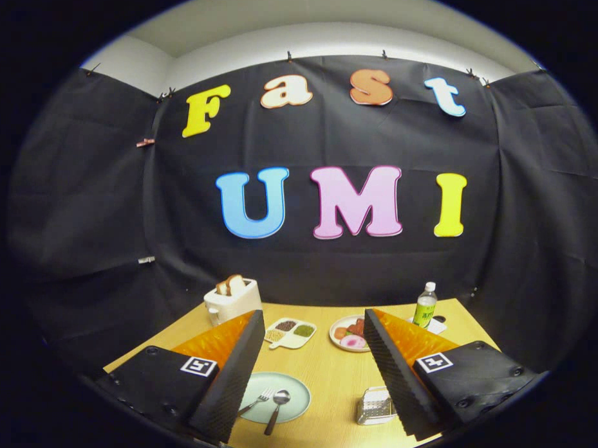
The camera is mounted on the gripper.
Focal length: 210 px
[request] In this picture, how far from the camera is the surface at (315, 234)? (in mm)
[reply] Depth: 850 millimeters.
[request] Quick one: how much further out is the surface at (212, 112) than the surface at (173, 345)? (in mm)
[reply] About 347 millimeters further away.
[request] Quick one: how much further out is the surface at (176, 98) than the surface at (470, 123)? (in mm)
[reply] It's 241 millimeters farther away.
[request] What's the range from the camera to the surface at (225, 102)? (in mm)
[reply] 831 millimeters.
